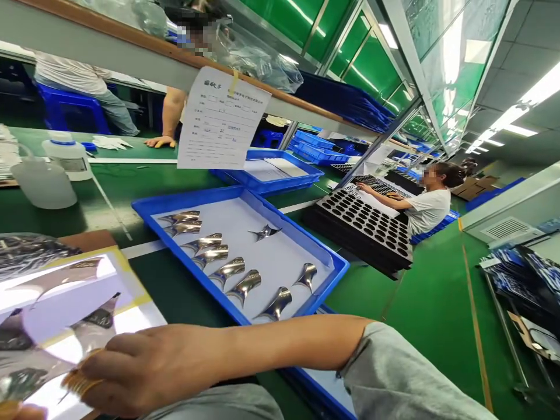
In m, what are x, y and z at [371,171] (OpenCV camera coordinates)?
(0.508, -0.287, 0.993)

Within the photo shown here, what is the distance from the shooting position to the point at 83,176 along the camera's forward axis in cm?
62.7

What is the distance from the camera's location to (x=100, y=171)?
70.4 cm

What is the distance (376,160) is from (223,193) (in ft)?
2.467

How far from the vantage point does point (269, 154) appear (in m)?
1.198

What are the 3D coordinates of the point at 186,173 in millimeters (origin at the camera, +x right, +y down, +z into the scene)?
(-420, -223, 882)

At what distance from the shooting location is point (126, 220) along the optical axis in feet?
1.876

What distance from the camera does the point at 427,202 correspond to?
49.11 inches

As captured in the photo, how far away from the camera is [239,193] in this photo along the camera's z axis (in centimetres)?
77.6

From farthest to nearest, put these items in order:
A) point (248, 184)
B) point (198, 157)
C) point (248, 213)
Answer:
1. point (248, 184)
2. point (248, 213)
3. point (198, 157)

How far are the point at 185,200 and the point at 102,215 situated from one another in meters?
0.215

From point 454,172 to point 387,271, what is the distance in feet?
3.614

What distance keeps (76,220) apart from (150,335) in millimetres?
593

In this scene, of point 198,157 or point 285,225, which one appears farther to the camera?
point 285,225

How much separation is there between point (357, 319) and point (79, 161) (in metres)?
0.878

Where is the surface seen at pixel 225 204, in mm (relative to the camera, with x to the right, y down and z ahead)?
(-202, -28, 710)

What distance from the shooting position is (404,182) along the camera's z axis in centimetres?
209.4

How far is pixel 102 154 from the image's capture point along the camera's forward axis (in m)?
0.813

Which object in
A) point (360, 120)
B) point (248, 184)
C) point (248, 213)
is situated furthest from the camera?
point (248, 184)

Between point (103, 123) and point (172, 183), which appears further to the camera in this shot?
point (103, 123)

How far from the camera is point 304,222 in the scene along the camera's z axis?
0.774 meters

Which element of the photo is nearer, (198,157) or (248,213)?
(198,157)

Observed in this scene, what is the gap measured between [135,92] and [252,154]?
3263 mm
